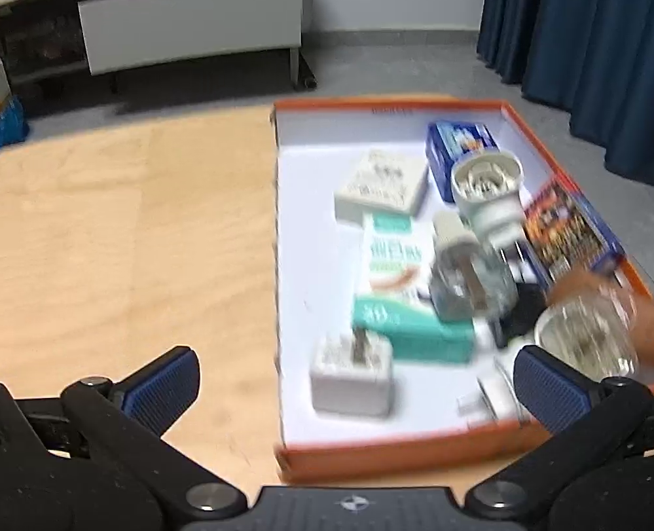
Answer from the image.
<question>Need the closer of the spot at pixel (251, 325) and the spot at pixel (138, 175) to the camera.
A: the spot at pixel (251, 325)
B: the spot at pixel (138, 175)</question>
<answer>A: the spot at pixel (251, 325)</answer>
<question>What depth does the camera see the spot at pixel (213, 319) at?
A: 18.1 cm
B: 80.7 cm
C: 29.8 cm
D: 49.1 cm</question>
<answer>C: 29.8 cm</answer>
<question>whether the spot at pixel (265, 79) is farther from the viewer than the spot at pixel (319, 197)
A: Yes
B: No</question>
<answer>A: Yes</answer>
